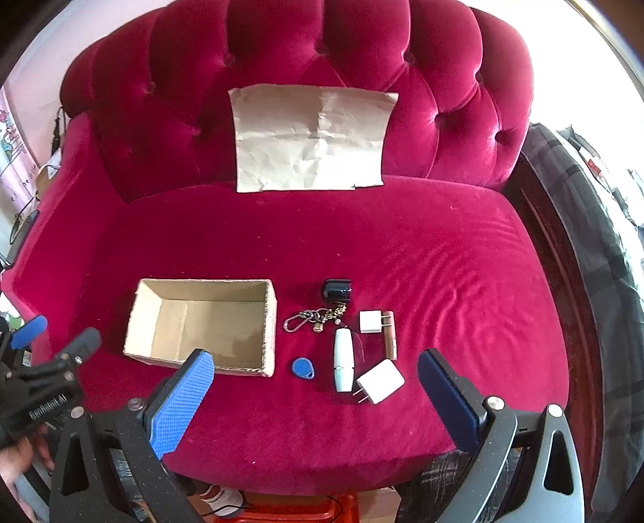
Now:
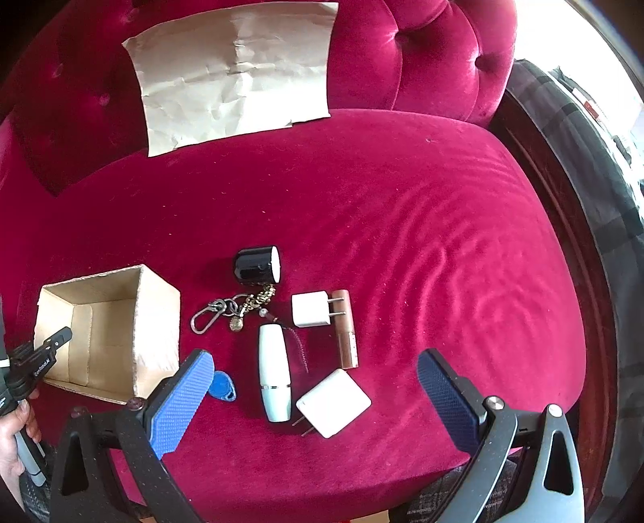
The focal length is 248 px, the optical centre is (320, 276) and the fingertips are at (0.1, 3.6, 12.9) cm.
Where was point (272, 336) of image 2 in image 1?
[344, 336]
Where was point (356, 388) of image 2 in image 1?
[396, 371]
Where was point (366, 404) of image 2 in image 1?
[402, 382]
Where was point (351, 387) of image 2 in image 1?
[393, 370]
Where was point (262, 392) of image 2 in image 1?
[334, 372]
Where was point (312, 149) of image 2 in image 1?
[370, 211]
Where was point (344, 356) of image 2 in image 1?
[389, 352]
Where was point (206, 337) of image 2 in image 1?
[295, 334]
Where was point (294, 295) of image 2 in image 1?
[361, 311]
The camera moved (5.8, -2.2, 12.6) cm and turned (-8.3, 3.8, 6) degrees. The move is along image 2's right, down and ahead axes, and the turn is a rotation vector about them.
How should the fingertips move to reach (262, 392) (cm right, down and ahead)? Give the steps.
In image 1: (334, 372)
Lens distortion: too large to triangulate
Depth ≈ 19.2 cm
Right of the camera ≈ -5.0 cm
Down from the camera ≈ 10.0 cm
From the fingertips = (right, down, depth) − fingertips = (-5.0, 10.0, 19.2) − (0.1, 3.6, 12.9) = (-5.1, 6.4, 6.3) cm
Is that point where the fingertips would close? no
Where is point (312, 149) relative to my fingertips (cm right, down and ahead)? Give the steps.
In image 1: (370, 211)
Lens distortion: too large to triangulate
Depth ≈ 28.7 cm
Right of the camera ≈ -1.0 cm
Down from the camera ≈ -16.3 cm
From the fingertips = (right, down, depth) − fingertips = (-1.0, -16.3, 28.7) − (0.1, 3.6, 12.9) = (-1.1, -19.9, 15.8) cm
Is that point where the fingertips would close? no
